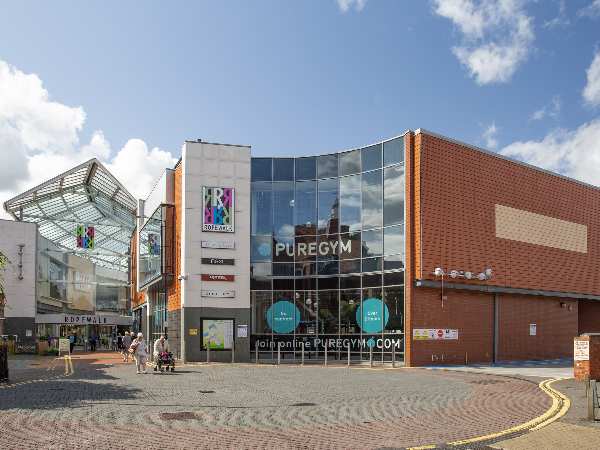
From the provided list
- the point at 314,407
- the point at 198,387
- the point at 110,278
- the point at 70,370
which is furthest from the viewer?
the point at 110,278

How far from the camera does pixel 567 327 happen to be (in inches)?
1142

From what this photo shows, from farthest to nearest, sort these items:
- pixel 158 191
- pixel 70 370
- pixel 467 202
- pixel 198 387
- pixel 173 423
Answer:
1. pixel 158 191
2. pixel 467 202
3. pixel 70 370
4. pixel 198 387
5. pixel 173 423

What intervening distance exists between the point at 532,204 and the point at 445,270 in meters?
7.91

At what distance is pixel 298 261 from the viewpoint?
85.6 feet

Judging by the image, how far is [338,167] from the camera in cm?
2604

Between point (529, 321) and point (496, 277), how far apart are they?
12.6 ft

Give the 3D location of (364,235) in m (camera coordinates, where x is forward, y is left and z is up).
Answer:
(24.82, -3.07, -0.49)

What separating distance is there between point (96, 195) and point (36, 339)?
1210 centimetres

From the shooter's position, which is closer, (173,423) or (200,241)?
(173,423)

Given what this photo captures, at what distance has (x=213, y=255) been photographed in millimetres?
25405

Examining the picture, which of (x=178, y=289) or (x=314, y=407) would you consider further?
(x=178, y=289)

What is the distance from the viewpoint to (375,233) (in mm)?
24506

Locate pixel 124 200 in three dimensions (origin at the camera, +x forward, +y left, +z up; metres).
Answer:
(43.32, 14.46, 2.01)

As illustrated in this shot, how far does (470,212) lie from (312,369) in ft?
35.0

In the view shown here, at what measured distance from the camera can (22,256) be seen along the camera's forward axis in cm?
4215

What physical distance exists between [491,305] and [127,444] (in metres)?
21.1

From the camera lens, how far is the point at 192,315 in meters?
24.8

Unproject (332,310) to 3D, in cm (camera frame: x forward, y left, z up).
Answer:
(2514, -157, -412)

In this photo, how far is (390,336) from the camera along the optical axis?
23055 mm

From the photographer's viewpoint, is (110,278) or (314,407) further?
(110,278)

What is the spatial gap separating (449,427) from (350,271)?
1585 centimetres

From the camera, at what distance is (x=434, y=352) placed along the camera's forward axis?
22.8 metres
